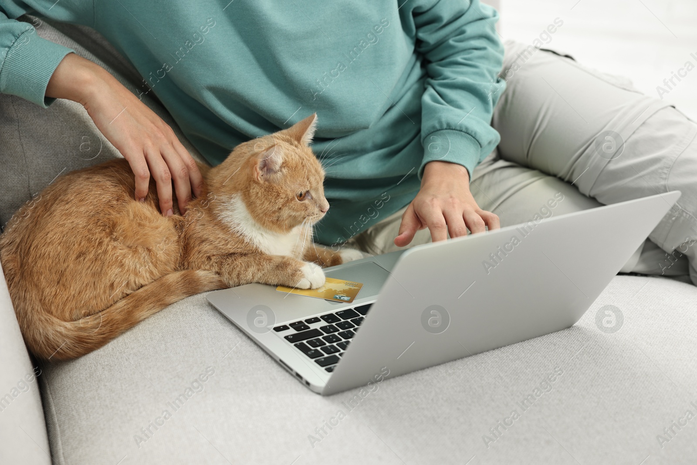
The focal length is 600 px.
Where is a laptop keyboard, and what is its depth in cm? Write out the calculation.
Position in the image: (325, 334)
Endpoints: (292, 344), (372, 304)
Apparent size = √((372 − 292)² + (344 − 304)²) = 89 px
Actual size ≈ 7.6 cm
Distance = focal length × actual size / apparent size = 600 × 7.6 / 89 = 51.2 cm
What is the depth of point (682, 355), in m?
0.508
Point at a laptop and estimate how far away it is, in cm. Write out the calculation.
Position in the image: (444, 296)
Endpoints: (263, 348), (675, 201)
Apparent size = √((675 − 263)² + (348 − 201)²) = 437 px
Actual size ≈ 33.2 cm
Distance = focal length × actual size / apparent size = 600 × 33.2 / 437 = 45.6 cm
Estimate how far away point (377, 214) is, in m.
0.810
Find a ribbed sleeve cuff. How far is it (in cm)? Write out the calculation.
Position in the image: (451, 149)
Endpoints: (424, 147), (481, 151)
Apparent size = √((481 − 424)² + (151 − 147)²) = 57 px
Actual size ≈ 6.7 cm
Distance = focal length × actual size / apparent size = 600 × 6.7 / 57 = 70.5 cm
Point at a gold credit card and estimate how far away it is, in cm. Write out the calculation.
Position in the image: (329, 290)
Endpoints: (277, 290), (360, 290)
Apparent size = 360 − 277 = 83 px
Actual size ≈ 8.3 cm
Distance = focal length × actual size / apparent size = 600 × 8.3 / 83 = 60.0 cm
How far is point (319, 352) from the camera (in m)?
0.486
